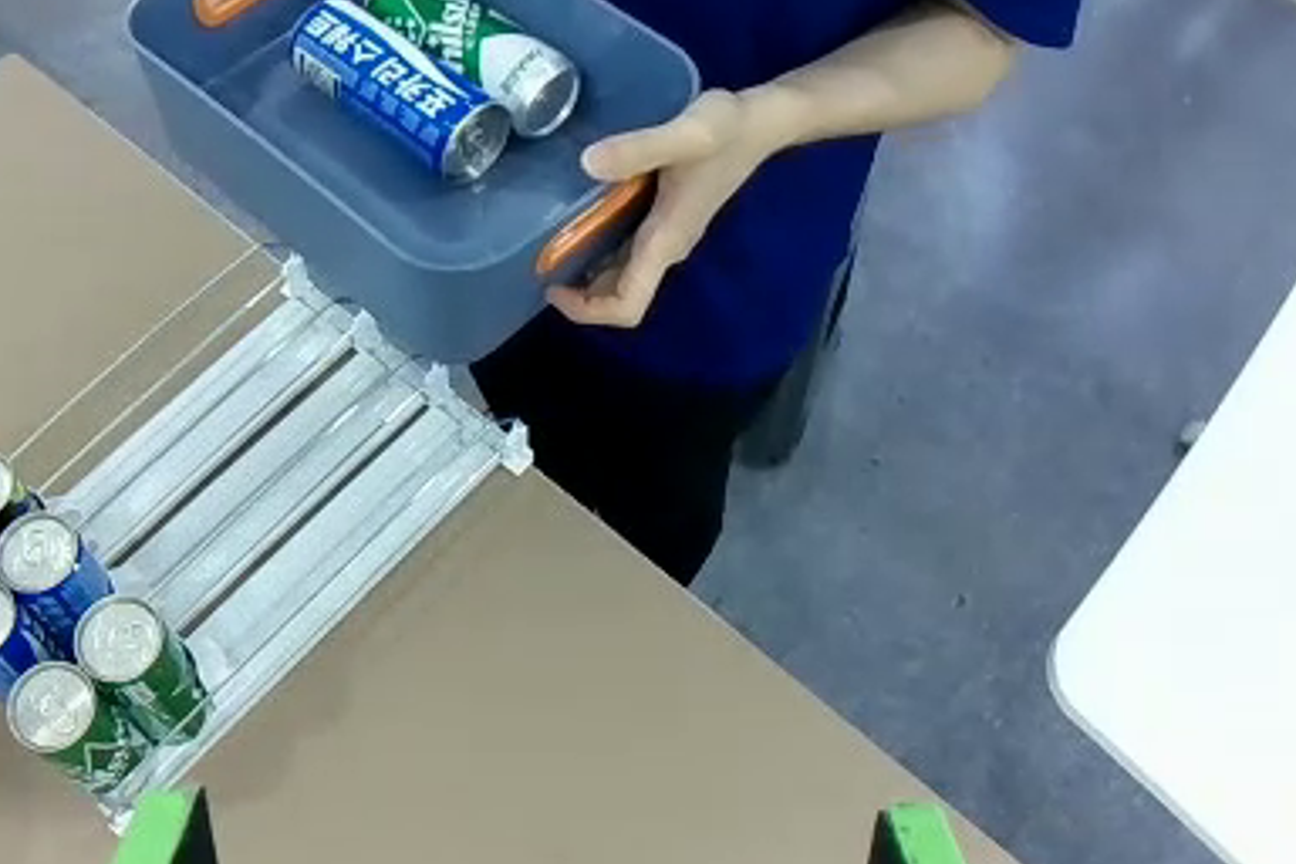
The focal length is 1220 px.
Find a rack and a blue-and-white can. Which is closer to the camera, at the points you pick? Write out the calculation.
Rack: pixel (264, 457), depth ≈ 85.2 cm
Blue-and-white can: pixel (369, 69), depth ≈ 63.6 cm
Compare the depths: 63.6 < 85.2
Closer to the camera: blue-and-white can
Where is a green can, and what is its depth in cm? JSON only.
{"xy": [467, 35], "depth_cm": 65.5}
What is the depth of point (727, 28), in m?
0.680
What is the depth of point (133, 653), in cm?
64.2
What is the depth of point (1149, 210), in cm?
211.8
